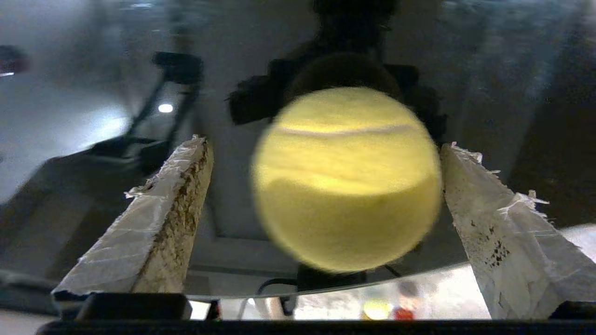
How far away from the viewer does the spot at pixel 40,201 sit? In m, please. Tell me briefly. 0.209 m.
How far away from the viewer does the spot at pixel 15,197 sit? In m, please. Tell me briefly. 0.211 m.
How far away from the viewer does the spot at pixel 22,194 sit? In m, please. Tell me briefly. 0.209 m.
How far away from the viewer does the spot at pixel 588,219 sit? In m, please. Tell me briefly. 0.171 m.
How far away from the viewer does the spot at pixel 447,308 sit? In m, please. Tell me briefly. 0.788 m.
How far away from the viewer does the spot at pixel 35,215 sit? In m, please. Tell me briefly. 0.212 m.
